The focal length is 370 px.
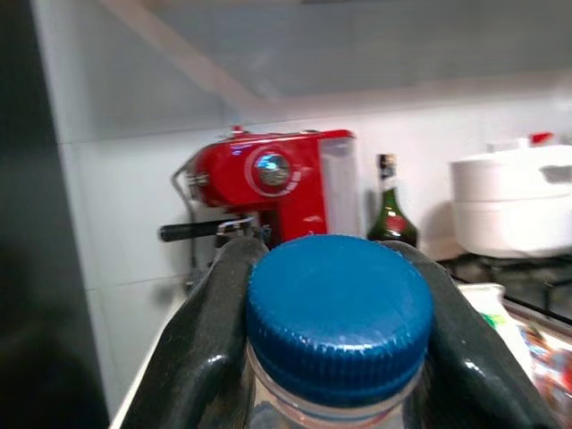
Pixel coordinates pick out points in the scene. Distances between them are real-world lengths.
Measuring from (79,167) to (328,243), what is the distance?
731mm

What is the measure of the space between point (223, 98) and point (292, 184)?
316mm

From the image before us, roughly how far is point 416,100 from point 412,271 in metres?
0.844

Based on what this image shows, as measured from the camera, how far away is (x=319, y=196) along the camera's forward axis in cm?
53.6

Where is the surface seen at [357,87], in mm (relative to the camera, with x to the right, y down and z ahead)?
(155, -284, 808)

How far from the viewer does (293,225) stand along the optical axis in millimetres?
536

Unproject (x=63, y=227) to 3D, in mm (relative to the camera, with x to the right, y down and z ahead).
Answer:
(-382, 22, 619)

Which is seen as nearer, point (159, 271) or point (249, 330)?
point (249, 330)

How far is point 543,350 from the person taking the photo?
0.964 ft

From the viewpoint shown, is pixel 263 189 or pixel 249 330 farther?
pixel 263 189

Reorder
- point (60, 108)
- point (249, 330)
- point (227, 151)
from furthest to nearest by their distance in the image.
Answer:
1. point (60, 108)
2. point (227, 151)
3. point (249, 330)

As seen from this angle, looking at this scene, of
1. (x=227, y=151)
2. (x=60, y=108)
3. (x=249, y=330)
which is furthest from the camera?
(x=60, y=108)

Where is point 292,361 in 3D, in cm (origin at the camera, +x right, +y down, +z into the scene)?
(0.1, 2.3, 5.6)

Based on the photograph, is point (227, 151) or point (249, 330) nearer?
point (249, 330)

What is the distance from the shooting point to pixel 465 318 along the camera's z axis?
0.063 m

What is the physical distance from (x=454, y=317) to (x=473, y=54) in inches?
37.57

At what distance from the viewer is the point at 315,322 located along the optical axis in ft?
0.188

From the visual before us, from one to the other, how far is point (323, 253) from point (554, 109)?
3.453ft

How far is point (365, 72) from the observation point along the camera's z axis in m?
0.811

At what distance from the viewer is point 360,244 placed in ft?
0.240

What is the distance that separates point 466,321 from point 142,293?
720 millimetres

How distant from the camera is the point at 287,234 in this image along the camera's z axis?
0.538m

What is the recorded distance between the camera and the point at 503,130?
852 millimetres
